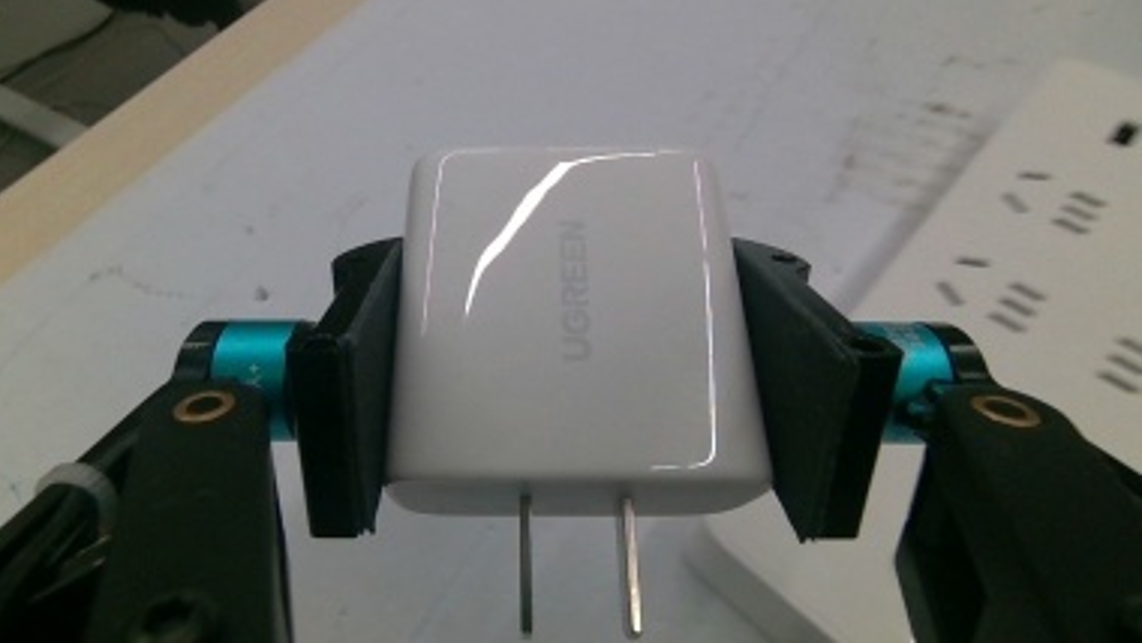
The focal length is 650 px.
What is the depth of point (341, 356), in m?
0.072
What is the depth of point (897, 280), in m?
0.177
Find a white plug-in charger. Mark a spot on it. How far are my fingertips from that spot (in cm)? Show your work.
Where the fingertips would meet: pixel (560, 325), depth ≈ 11.4 cm
White plug-in charger: pixel (572, 410), depth ≈ 8.1 cm
Ahead = object depth − fingertip depth = 8.1 − 11.4 = -3.3 cm
Right of the fingertips ≈ -0.1 cm
Down from the fingertips ≈ 0.8 cm
Straight-line distance = √(ahead² + right² + down²) = √((-3.3)² + (-0.1)² + 0.8²) = 3.4 cm
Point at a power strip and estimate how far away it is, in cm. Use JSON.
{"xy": [1017, 265], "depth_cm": 17.7}
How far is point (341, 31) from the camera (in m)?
0.321
